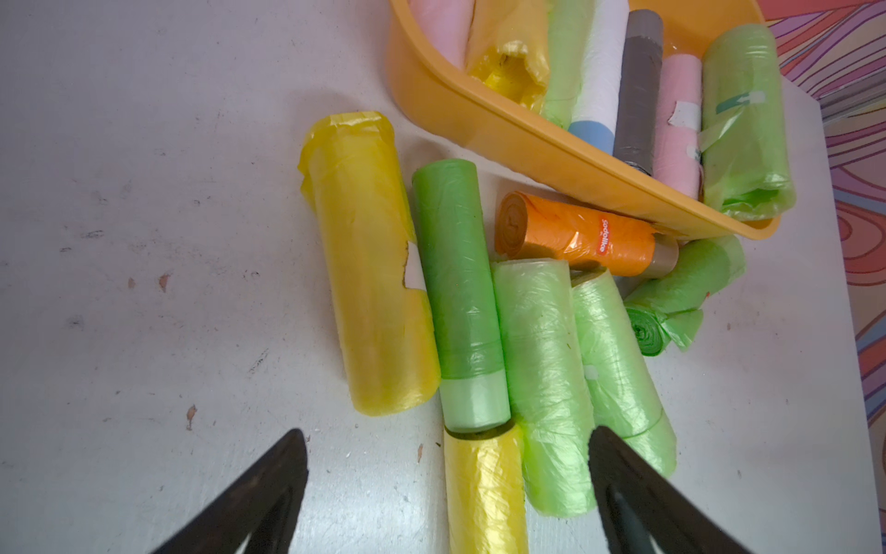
With image rows numbered from the top starting at zero, is the row number of the yellow roll at pixel (484, 476) smaller than that of the orange roll at pixel (542, 227)?
no
Looking from the bottom of the picture upward, is the orange roll at pixel (542, 227) seen later than the yellow roll at pixel (484, 476)?
yes
